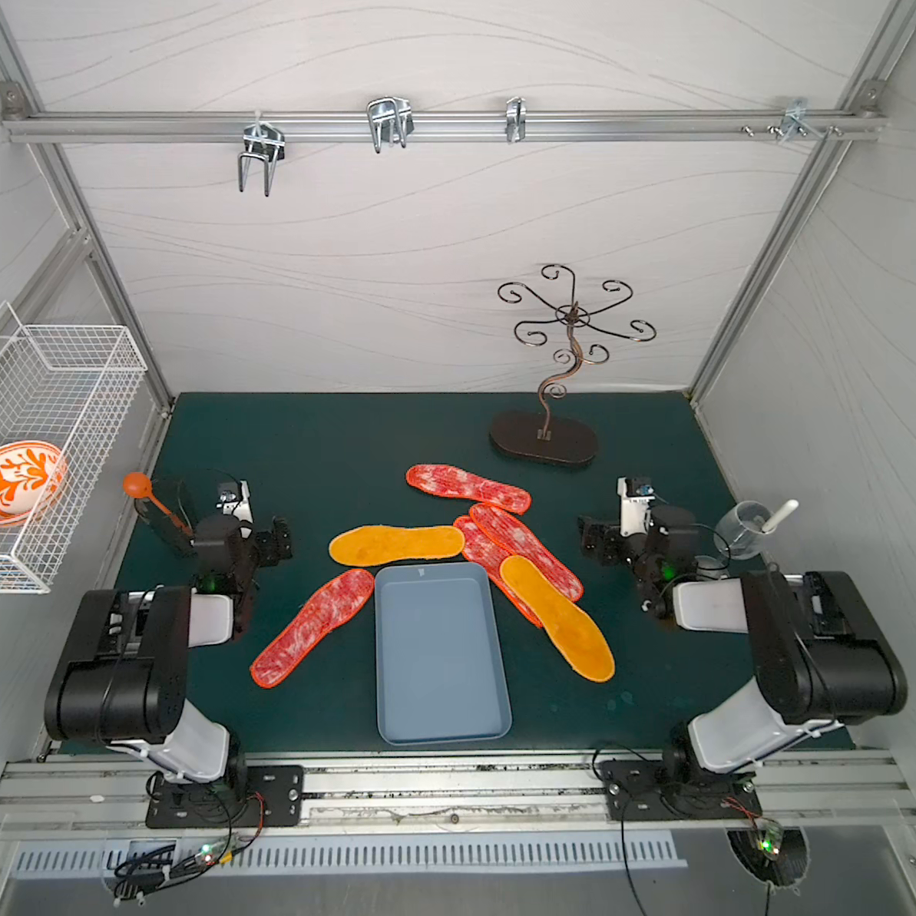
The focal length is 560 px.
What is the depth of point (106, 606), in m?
0.504
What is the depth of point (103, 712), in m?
0.442
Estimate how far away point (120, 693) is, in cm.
45.1
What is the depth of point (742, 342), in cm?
113.1
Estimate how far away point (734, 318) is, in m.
1.102
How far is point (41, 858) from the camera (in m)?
0.713
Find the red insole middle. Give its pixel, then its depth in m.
(517, 540), 1.002 m
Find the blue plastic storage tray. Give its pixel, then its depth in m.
(440, 678), 0.850 m
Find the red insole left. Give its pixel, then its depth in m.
(348, 592), 0.939 m
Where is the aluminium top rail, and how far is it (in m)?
(19, 127), 0.790 m
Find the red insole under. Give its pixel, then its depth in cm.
(476, 549), 99.5 cm
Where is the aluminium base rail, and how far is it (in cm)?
(30, 795), 76.5 cm
